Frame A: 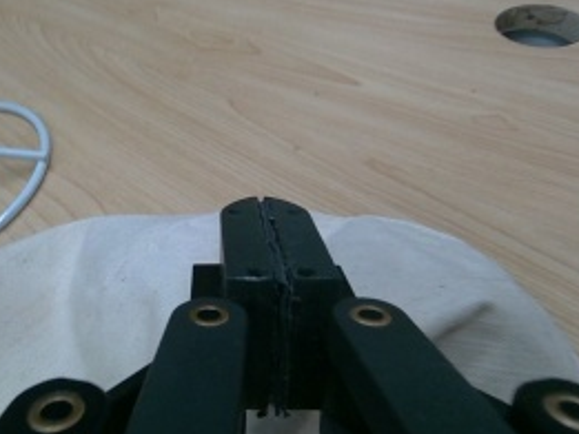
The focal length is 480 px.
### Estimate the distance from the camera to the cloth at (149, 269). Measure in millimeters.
153

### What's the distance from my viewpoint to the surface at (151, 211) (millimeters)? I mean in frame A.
225

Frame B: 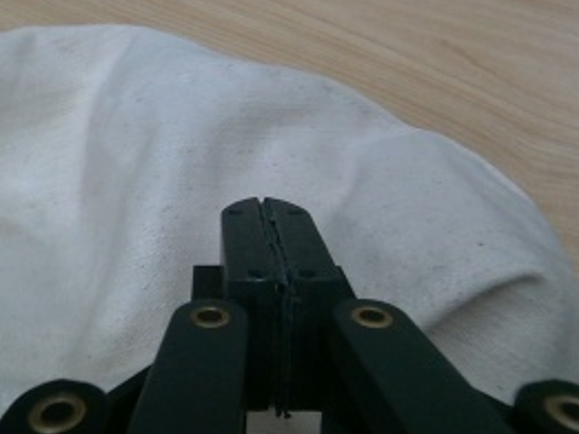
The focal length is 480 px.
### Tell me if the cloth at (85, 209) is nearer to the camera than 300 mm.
Yes

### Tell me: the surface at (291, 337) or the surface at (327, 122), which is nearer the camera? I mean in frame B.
surface at (291, 337)

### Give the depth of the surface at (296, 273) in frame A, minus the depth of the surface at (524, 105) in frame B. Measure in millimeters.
-114

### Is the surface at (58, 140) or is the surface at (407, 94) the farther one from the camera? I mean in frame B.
surface at (407, 94)

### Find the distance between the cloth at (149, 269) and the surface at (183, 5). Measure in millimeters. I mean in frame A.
273

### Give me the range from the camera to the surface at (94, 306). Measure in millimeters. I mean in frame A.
159

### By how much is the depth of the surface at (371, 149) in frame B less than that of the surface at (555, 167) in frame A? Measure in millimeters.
73

